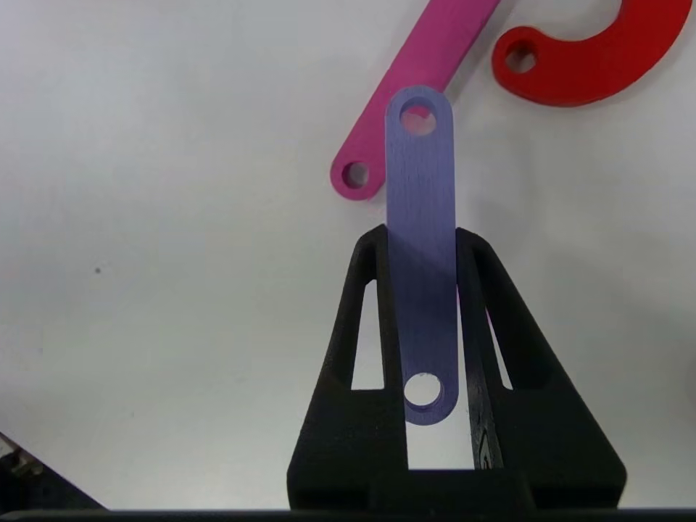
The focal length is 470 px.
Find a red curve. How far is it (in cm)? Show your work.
Location: (578, 57)
Edges: (496, 80), (680, 32)
Span in the image = √((680 - 496)² + (80 - 32)²) = 190 px
Real span ≈ 5.5 cm
Depth = focal length · real span / span in the image = 470 · 5.5 / 190 = 13.6 cm
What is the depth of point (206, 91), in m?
0.162
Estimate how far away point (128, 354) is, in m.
0.178
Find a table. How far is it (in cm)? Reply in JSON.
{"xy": [107, 217], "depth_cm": 17.2}
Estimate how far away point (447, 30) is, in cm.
14.4
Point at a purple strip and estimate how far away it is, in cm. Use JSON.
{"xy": [421, 217], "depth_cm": 11.7}
